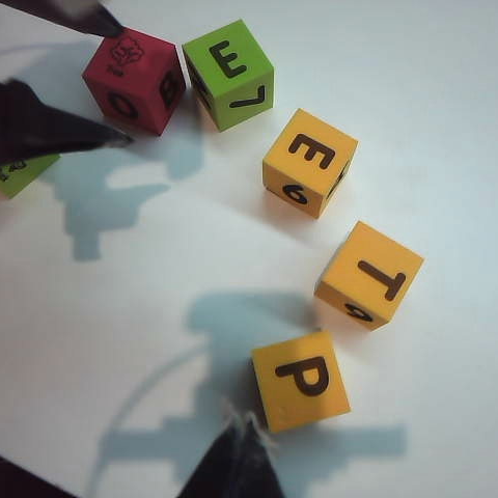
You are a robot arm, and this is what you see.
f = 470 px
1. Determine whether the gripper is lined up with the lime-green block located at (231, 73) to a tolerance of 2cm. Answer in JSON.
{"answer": false}
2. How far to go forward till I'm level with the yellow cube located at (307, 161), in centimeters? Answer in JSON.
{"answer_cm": 24.9}
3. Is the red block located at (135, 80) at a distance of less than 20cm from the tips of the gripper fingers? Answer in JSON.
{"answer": false}
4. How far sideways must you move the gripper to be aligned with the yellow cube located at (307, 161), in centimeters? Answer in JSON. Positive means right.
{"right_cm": 1.9}
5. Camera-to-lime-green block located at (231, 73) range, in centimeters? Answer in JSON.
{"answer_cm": 34.7}
